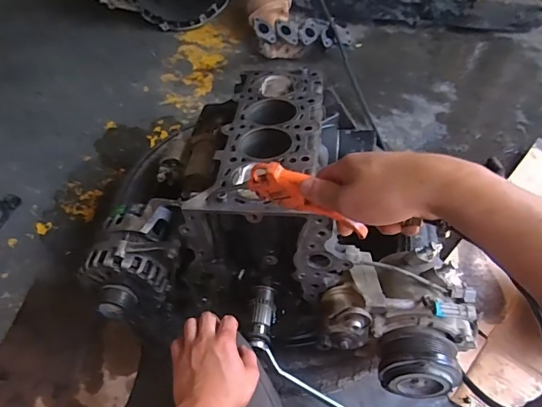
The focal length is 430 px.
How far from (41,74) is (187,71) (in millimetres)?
420

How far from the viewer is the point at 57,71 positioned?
1.289 meters

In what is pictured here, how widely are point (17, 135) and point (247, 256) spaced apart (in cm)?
82.0

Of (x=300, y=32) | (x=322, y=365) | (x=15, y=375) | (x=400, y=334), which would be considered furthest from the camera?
(x=300, y=32)

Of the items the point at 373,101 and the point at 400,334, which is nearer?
the point at 400,334

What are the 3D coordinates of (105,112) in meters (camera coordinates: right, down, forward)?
(-0.453, -0.241, 1.187)

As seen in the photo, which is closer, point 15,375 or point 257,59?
point 15,375

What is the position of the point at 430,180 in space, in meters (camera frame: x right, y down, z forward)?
(0.114, -0.014, 0.322)

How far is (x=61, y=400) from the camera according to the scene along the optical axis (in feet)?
2.348

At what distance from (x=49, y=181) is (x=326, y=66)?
858 mm

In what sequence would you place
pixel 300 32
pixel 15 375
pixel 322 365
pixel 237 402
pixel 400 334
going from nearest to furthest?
pixel 237 402
pixel 400 334
pixel 322 365
pixel 15 375
pixel 300 32

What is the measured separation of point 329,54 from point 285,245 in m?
0.998

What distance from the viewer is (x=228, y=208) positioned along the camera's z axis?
54.3 cm

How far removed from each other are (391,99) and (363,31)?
12.35 inches

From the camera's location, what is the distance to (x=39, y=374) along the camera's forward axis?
0.733 m

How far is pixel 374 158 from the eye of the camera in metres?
0.364

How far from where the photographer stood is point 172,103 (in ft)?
4.038

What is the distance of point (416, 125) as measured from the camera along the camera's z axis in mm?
1280

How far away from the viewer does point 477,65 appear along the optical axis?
164.5 centimetres

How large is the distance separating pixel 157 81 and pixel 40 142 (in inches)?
14.82

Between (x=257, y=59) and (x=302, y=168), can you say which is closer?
(x=302, y=168)

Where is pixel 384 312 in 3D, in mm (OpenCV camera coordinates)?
(157, 153, 592)

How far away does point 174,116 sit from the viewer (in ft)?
3.922
